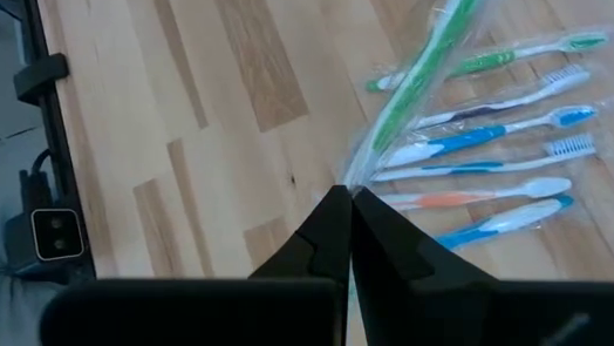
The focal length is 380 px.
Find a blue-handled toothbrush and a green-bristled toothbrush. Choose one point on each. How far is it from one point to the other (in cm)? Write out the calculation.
Blue-handled toothbrush: pixel (564, 117), depth ≈ 28.8 cm
Green-bristled toothbrush: pixel (579, 41), depth ≈ 30.1 cm
Difference across the image ≈ 6.5 cm
Depth difference = 30.1 - 28.8 = 1.3 cm
Straight-line distance = sqrt(difference across the image^2 + depth difference^2) = sqrt(6.5^2 + 1.3^2) = 6.6 cm
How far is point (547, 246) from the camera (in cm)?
27.9
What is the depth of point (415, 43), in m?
0.327
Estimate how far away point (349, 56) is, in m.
0.336
